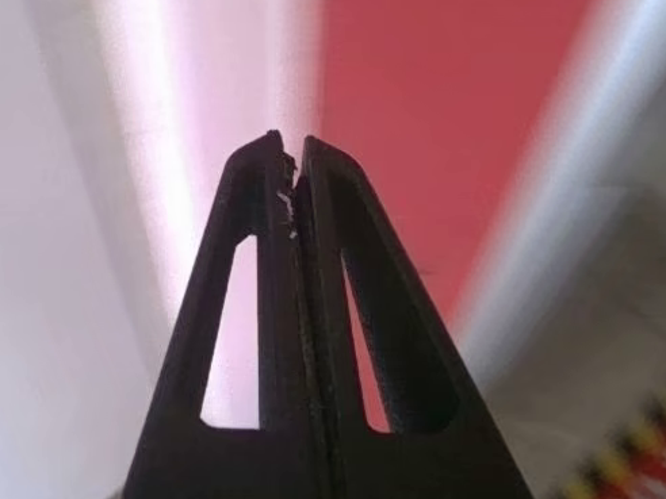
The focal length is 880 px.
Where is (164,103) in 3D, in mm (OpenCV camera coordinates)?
(-96, -83, 487)

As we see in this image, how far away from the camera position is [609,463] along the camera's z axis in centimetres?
138.9

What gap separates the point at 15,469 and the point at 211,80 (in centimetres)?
47.3

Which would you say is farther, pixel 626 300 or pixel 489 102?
pixel 626 300

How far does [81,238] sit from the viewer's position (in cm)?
58.3

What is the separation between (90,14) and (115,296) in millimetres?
289

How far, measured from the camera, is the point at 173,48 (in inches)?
17.64

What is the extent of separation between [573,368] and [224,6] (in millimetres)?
1112

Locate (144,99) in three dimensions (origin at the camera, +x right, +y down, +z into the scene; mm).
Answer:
(-111, -88, 502)

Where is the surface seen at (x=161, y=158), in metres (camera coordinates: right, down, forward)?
(-0.110, -0.058, 0.551)

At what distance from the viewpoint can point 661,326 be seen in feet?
4.84

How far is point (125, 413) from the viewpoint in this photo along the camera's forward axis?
87.2cm

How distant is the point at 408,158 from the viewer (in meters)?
0.50

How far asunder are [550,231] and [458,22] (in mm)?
127

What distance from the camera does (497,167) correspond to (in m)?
0.45

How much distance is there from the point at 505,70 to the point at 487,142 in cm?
5.2

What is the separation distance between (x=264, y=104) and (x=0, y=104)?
0.17 meters

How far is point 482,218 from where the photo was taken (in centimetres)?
48.7

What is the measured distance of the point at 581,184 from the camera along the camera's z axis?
1.401 feet
